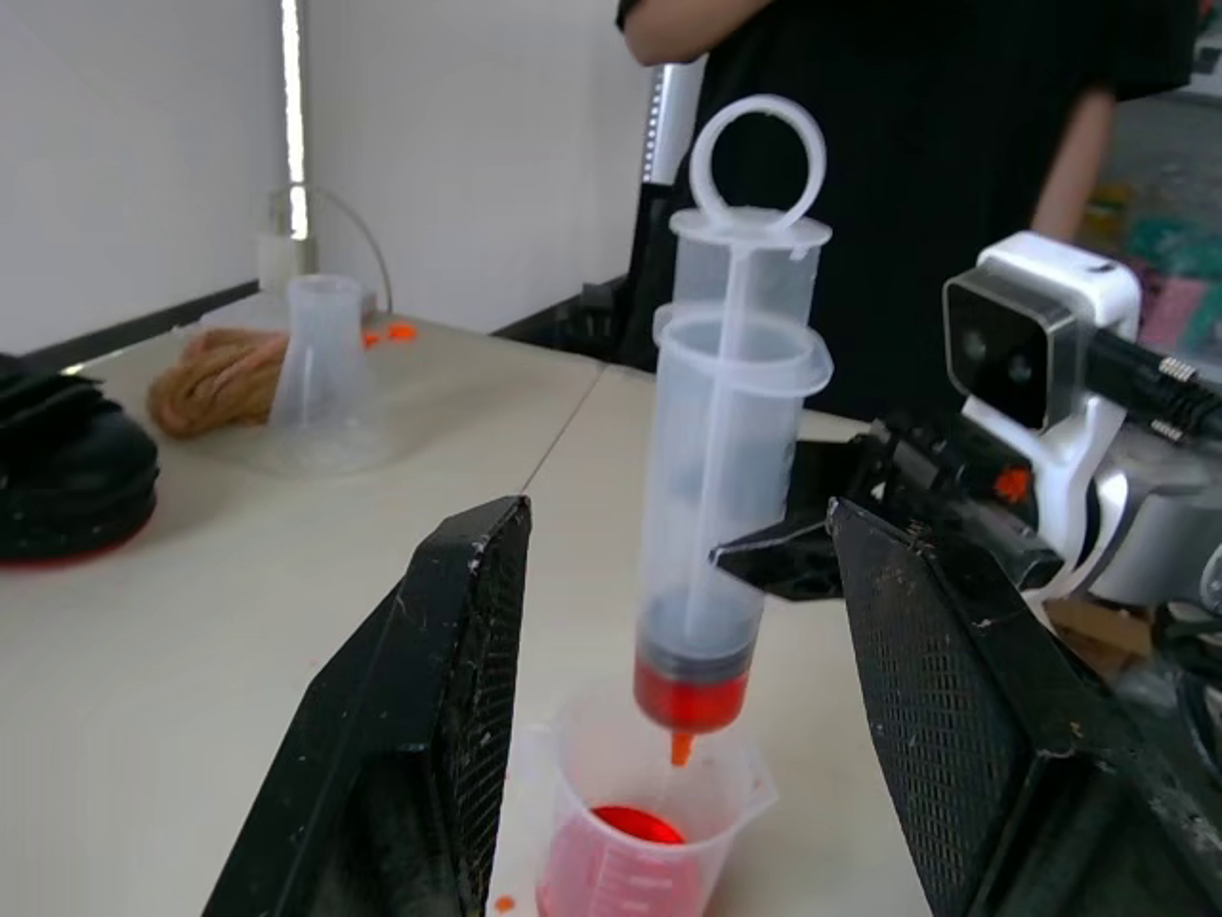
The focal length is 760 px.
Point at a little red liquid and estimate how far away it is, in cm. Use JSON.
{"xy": [690, 707], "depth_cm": 23.7}
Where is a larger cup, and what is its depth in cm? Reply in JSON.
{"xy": [631, 879], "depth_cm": 25.3}
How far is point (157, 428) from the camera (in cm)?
54.2
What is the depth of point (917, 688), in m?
0.075
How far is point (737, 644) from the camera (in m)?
0.230
